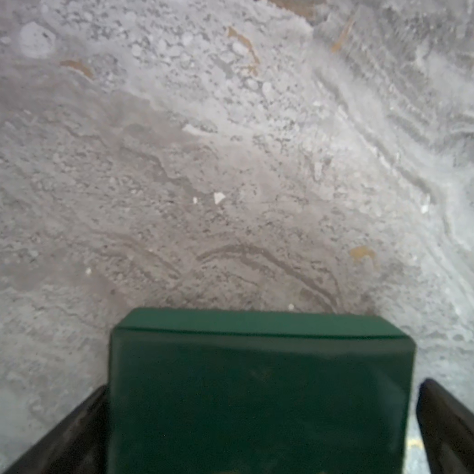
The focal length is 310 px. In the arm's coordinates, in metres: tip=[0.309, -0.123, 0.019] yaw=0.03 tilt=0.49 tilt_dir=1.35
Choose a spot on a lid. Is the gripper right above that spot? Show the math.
Lid: at (260, 354)
Spot straight below the gripper: (267, 396)
Gap right in the image: about -0.004 m
Gap up in the image: about 0.019 m
Image right, in the arm's axes = (cos(yaw), sin(yaw)) = (cos(0.03), sin(0.03)) = (1.000, 0.030)
Image up, in the arm's axes = (-sin(yaw), cos(yaw)) = (-0.030, 1.000)
Move = gap right * image right + gap up * image up = -0.004 * (1.000, 0.030) + 0.019 * (-0.030, 1.000) = (-0.005, 0.019) m
New position = tip + move = (0.309, -0.123) + (-0.005, 0.019) = (0.304, -0.104) m
Length of the move = sqrt((-0.005)^2 + 0.019^2) = 0.01965 m
Lined up (within 0.02 m)? 0.01965 < 0.02, so yes
